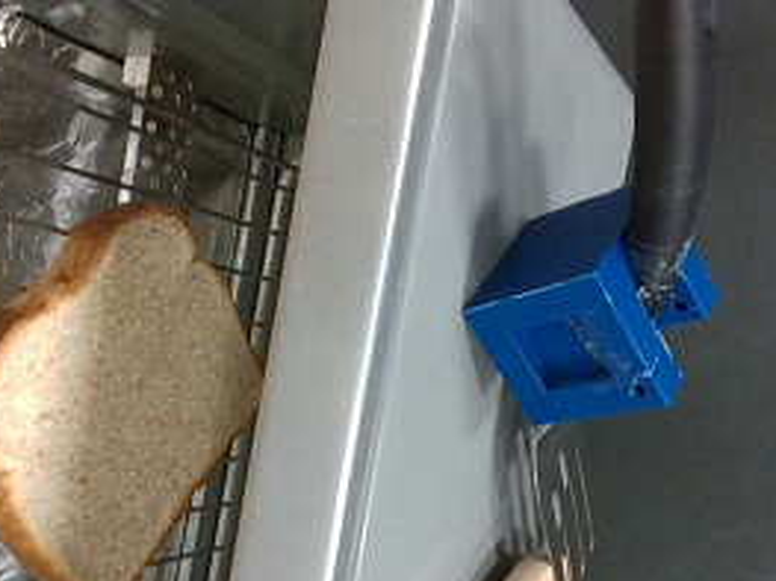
Input: Could you tell me whether the blue block at (559, 317) would fit into a gap 2.7 cm wide?
(a) No
(b) Yes
Output: (a) No
